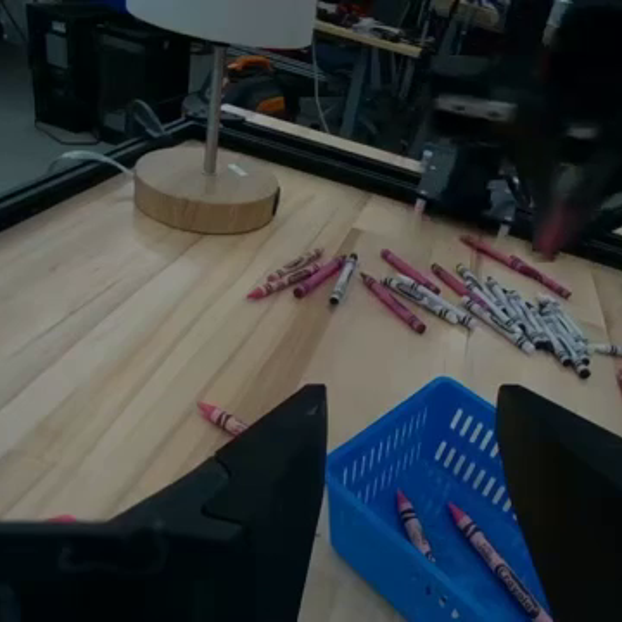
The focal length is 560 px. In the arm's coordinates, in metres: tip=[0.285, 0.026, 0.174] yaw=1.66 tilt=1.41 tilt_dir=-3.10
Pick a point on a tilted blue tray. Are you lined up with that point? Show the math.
Tilted blue tray: at (462, 501)
Spot straight below the gripper: below the picture
Error right in the picture ≈ 0.085 m
Error up in the picture ≈ 0.144 m
Picture right, in the arm's axes = (cos(yaw), sin(yaw)) = (cos(1.66), sin(1.66)) = (-0.089, 0.996)
Picture up, in the arm's axes = (-sin(yaw), cos(yaw)) = (-0.996, -0.089)
Move = error right · picture right + error up · picture up = 0.085 · (-0.089, 0.996) + 0.144 · (-0.996, -0.089) = (-0.151, 0.072) m
Target = tip + move = (0.285, 0.026) + (-0.151, 0.072) = (0.134, 0.098) m
Distance to move = √((-0.151)² + 0.072²) = 0.167 m
Lined up (within 0.02 m)? 0.167 ≥ 0.02, so no
